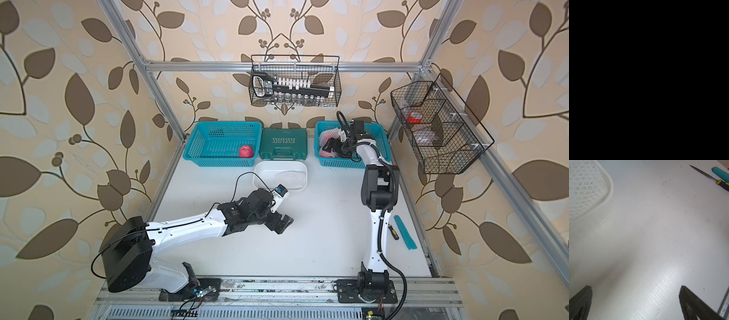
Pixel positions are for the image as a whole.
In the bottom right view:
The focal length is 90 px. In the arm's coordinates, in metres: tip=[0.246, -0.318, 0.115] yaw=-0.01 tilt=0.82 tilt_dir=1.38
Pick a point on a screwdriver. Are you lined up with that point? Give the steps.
Screwdriver: at (724, 184)
Going straight down, the gripper lands at: (627, 281)
Offset right in the picture: about 0.327 m
Offset up in the picture: about 0.285 m
Picture right, in the arm's axes = (cos(yaw), sin(yaw)) = (cos(-0.01), sin(-0.01)) = (1.000, -0.010)
Picture up, in the arm's axes = (-sin(yaw), cos(yaw)) = (0.010, 1.000)
Move = offset right * picture right + offset up * picture up = 0.327 * (1.000, -0.010) + 0.285 * (0.010, 1.000) = (0.330, 0.282) m
Goal = tip + move = (0.246, -0.318) + (0.330, 0.282) = (0.576, -0.036) m
Distance to move = sqrt(0.330^2 + 0.282^2) = 0.434 m
Lined up (within 0.02 m)? 0.434 >= 0.02, so no
